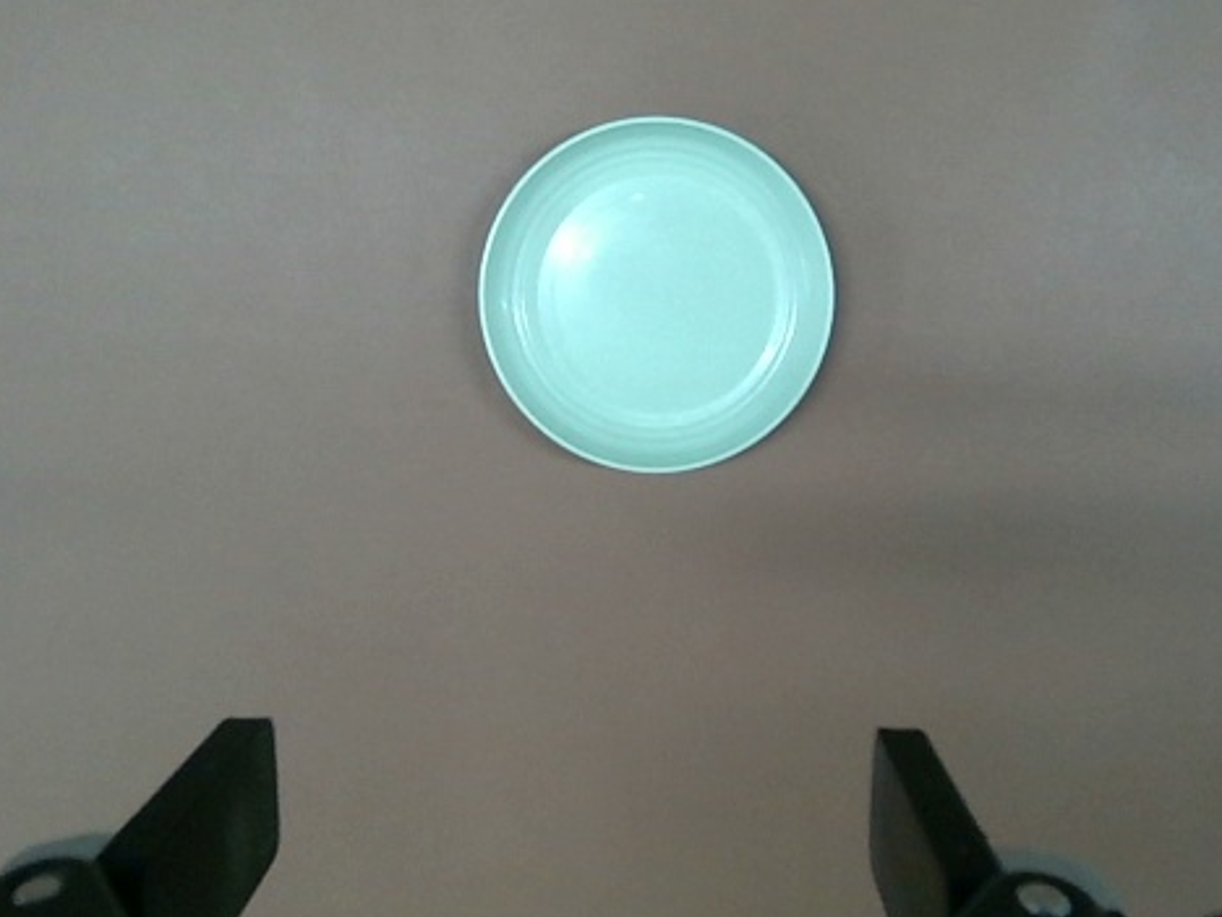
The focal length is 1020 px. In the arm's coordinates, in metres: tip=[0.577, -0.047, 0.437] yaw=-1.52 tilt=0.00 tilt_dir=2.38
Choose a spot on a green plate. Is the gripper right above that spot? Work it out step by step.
Green plate: at (659, 296)
Spot straight below the gripper: (625, 434)
Gap right in the image ≈ 0.021 m
Gap up in the image ≈ 0.080 m
Image right, in the arm's axes = (cos(yaw), sin(yaw)) = (cos(-1.52), sin(-1.52)) = (0.051, -0.999)
Image up, in the arm's axes = (-sin(yaw), cos(yaw)) = (0.999, 0.051)
Move = gap right × image right + gap up × image up = 0.021 × (0.051, -0.999) + 0.080 × (0.999, 0.051) = (0.081, -0.017) m
Goal = tip + move = (0.577, -0.047) + (0.081, -0.017) = (0.658, -0.064) m
Distance to move = √(0.081² + (-0.017)²) = 0.083 m
Lined up (within 0.02 m)? 0.083 ≥ 0.02, so no
